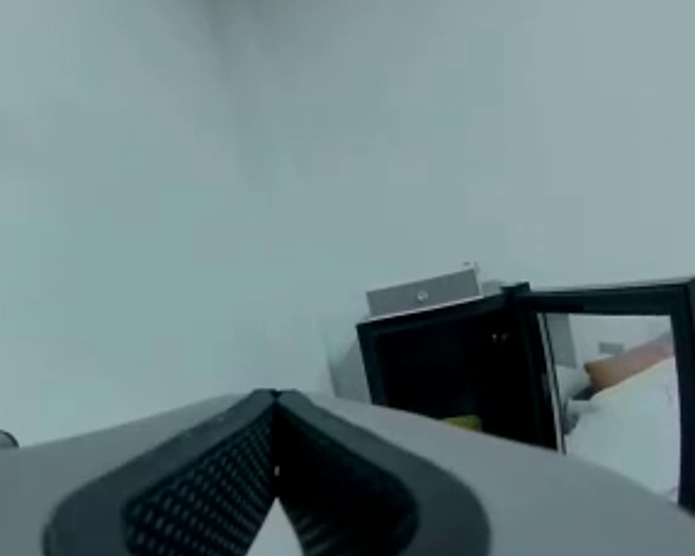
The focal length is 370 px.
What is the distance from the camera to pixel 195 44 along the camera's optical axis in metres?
1.044

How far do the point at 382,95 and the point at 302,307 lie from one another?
75.3cm

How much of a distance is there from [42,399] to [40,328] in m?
0.100

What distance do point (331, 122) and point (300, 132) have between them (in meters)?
0.117

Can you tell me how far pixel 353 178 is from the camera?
3.870 feet

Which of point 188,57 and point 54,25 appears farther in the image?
point 188,57

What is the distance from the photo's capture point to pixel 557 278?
42.65 inches

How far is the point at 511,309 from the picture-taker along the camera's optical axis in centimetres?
78.4

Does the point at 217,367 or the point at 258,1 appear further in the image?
the point at 258,1

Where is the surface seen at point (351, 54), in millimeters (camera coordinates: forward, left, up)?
(1154, -36, 782)

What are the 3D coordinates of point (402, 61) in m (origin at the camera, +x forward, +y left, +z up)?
(1.125, -0.209, 0.723)

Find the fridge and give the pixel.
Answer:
[460, 358]

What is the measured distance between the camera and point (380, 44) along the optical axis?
3.719ft

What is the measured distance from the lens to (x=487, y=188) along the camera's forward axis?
1.106 metres

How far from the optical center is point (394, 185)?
1157mm

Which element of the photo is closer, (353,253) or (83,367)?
(83,367)

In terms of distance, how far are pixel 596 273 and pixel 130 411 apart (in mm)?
1252

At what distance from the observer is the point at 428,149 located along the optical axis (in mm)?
1130
